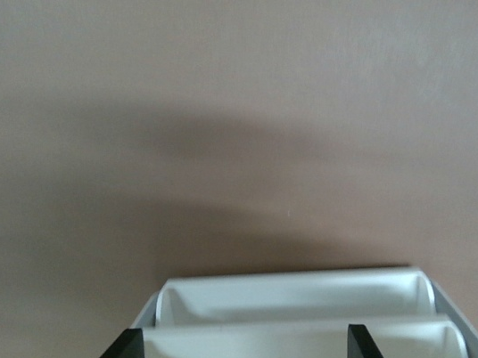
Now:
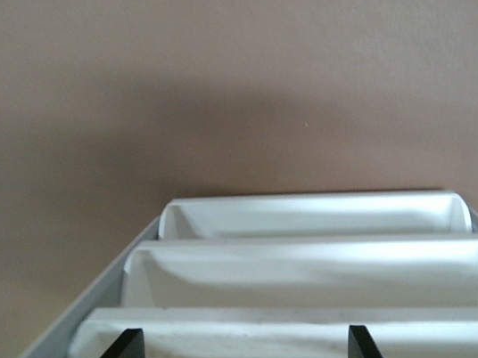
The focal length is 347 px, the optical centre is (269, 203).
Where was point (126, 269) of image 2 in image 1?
out of view
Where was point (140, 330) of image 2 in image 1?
on the gripper
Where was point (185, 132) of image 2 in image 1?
[179, 220]
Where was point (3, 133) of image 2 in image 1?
[5, 222]
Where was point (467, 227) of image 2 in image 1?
[432, 303]
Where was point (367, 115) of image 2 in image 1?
[342, 204]
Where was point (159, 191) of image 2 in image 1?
[154, 271]
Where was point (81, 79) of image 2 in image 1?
[84, 176]
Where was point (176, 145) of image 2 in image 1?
[171, 232]
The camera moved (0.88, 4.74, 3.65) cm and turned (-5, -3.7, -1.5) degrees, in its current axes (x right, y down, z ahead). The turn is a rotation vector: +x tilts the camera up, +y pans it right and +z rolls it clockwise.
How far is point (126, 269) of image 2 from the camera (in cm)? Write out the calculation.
Match in image 1: out of view, so can't triangulate
Estimated depth ≈ 24.6 cm
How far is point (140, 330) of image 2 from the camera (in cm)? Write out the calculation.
Match in image 1: it moves with the camera, so can't triangulate
Estimated depth ≈ 14.8 cm
